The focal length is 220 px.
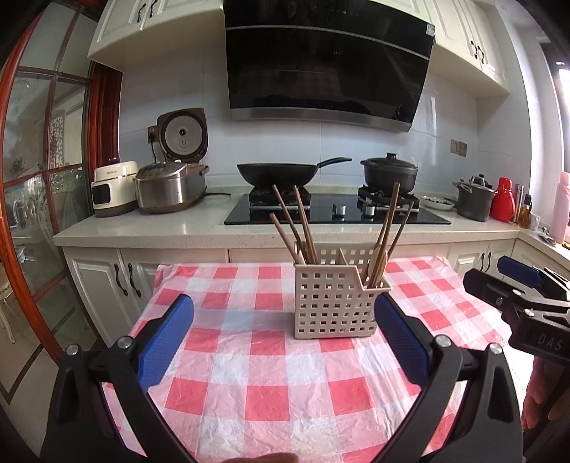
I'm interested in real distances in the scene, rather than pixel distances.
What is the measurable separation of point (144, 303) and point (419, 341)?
2.694ft

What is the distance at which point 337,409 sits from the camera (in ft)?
0.698

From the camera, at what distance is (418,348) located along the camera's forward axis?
0.066m

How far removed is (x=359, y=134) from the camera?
1.025m

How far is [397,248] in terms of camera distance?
59.7cm

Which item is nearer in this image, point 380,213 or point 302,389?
point 302,389

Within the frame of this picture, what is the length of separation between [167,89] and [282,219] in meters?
0.994

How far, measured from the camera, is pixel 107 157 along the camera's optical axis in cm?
91.5

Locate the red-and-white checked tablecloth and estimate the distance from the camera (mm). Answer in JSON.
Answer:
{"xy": [267, 360], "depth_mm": 300}

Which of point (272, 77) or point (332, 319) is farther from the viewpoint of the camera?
point (272, 77)

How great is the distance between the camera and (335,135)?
3.359ft

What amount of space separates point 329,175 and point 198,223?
736 millimetres

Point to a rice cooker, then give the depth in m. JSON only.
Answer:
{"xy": [171, 185], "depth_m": 0.710}

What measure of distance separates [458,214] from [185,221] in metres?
1.145

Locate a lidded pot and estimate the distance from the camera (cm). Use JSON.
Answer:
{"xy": [390, 175], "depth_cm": 73.5}

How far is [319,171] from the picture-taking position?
108.7cm

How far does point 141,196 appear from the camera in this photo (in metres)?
0.700

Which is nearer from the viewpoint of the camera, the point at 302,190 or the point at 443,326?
the point at 443,326

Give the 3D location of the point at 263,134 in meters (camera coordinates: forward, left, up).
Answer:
(1.008, 0.104, 0.494)

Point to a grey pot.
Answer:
(474, 201)

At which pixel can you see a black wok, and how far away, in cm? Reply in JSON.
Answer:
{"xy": [281, 173], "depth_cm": 70.4}

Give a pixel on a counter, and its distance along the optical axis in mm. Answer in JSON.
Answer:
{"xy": [143, 224], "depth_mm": 630}

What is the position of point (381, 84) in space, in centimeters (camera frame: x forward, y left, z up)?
(75.4, -44.1, 68.2)
